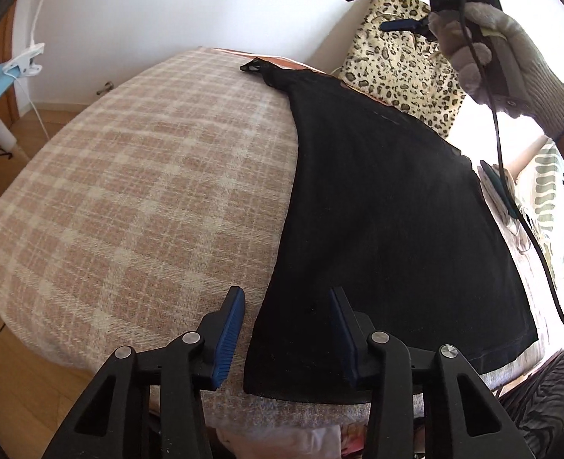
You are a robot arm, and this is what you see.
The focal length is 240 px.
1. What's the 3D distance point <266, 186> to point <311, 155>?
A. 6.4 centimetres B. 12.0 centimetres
A. 6.4 centimetres
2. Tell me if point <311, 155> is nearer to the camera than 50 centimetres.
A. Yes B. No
A. Yes
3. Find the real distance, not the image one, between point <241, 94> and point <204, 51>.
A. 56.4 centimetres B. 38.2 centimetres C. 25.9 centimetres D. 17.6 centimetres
C. 25.9 centimetres
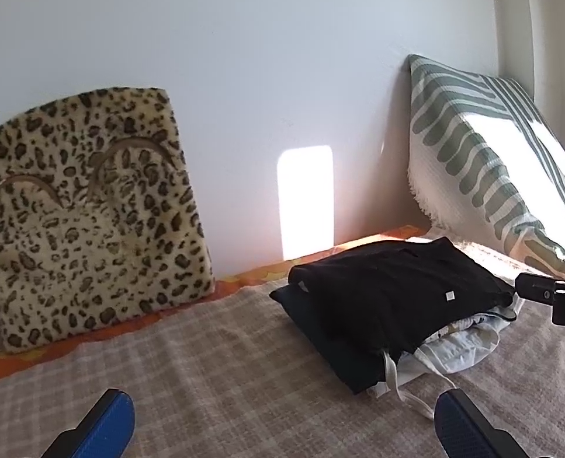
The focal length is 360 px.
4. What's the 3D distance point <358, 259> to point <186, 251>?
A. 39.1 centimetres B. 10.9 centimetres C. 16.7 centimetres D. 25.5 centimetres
D. 25.5 centimetres
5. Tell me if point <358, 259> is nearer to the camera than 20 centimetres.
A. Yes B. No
B. No
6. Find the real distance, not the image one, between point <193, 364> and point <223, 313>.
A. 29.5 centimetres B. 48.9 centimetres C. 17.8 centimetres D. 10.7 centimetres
D. 10.7 centimetres
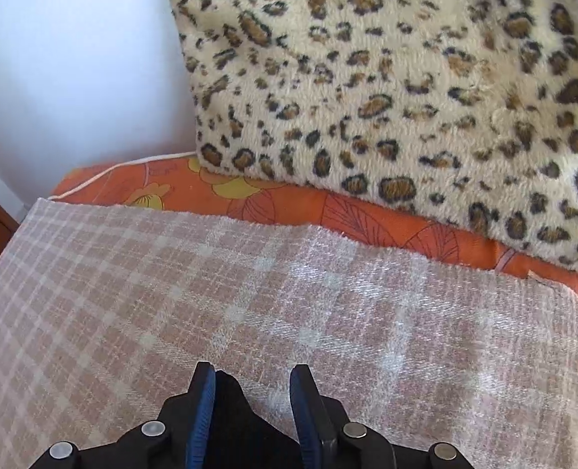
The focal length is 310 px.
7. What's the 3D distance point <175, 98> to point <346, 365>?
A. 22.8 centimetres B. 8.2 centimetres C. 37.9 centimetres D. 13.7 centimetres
C. 37.9 centimetres
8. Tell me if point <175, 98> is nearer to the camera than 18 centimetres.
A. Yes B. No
B. No
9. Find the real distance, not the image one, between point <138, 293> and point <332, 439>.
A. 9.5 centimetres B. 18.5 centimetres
B. 18.5 centimetres
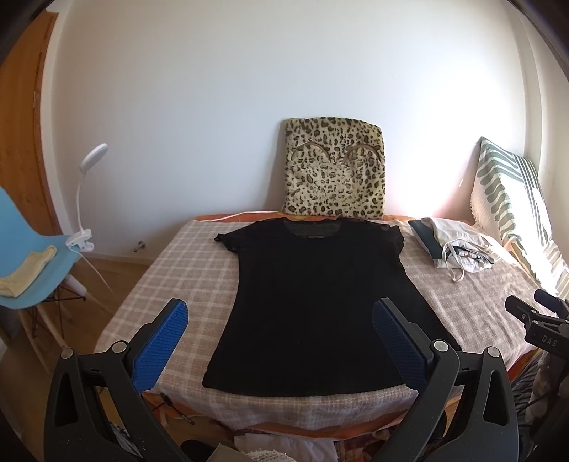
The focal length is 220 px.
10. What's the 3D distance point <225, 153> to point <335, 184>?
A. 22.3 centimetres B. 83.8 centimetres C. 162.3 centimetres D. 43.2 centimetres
D. 43.2 centimetres
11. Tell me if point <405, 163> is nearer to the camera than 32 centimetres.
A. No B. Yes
A. No
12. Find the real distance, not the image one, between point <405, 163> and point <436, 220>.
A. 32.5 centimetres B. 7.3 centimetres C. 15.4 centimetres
A. 32.5 centimetres
